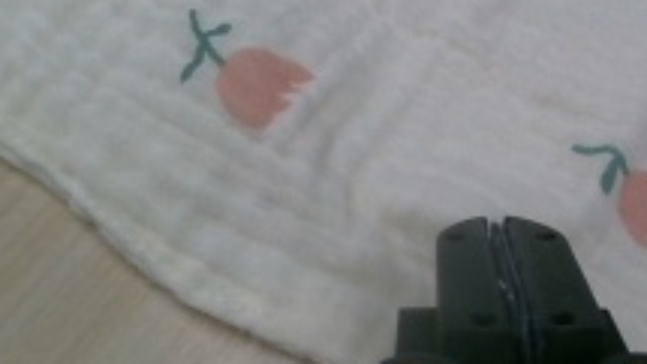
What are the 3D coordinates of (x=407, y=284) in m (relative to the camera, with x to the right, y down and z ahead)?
(0.013, 0.016, 0.101)

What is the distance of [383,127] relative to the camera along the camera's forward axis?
13.2 centimetres

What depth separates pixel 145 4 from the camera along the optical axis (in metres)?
0.15

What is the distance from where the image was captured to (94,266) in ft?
0.39

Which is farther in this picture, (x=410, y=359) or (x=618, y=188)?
(x=618, y=188)

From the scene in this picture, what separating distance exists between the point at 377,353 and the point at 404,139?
4.6cm

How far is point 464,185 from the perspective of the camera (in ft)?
0.38

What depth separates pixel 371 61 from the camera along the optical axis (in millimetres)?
139

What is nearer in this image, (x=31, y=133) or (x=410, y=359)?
(x=410, y=359)

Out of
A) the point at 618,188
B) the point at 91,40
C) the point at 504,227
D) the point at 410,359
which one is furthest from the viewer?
the point at 91,40

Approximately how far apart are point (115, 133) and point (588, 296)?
3.60 inches

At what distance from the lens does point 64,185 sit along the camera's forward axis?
0.12 m

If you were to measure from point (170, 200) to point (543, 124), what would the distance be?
74mm

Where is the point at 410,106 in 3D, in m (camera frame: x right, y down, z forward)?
(0.018, -0.015, 0.134)

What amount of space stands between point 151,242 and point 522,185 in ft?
0.21

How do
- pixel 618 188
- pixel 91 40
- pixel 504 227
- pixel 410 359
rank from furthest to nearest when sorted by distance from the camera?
pixel 91 40 → pixel 618 188 → pixel 504 227 → pixel 410 359

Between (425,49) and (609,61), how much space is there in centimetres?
4.1

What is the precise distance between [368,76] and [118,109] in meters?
0.05

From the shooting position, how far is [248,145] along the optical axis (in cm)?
12.8

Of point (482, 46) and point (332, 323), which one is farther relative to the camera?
point (482, 46)

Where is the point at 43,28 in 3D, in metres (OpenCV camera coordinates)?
(-0.054, -0.030, 0.143)

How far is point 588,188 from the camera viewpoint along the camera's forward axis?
115 mm

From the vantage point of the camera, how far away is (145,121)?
13.1 cm
